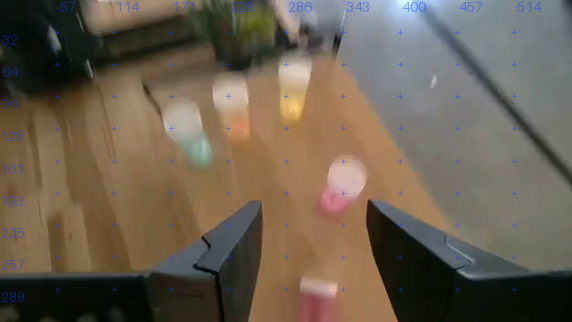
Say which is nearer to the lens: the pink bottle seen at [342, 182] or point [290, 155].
pink bottle seen at [342, 182]
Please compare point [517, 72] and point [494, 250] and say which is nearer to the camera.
point [494, 250]
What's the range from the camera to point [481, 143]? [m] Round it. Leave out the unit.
1.4
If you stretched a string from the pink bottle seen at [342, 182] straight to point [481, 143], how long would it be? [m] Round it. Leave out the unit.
1.6
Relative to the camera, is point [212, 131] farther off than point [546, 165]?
Nope.
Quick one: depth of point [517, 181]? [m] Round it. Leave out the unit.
1.4
